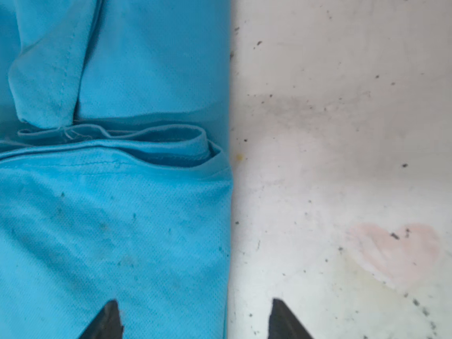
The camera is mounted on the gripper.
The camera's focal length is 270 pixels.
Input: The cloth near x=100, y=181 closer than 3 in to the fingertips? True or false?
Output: False.
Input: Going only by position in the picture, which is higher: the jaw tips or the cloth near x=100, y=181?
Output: The cloth near x=100, y=181.
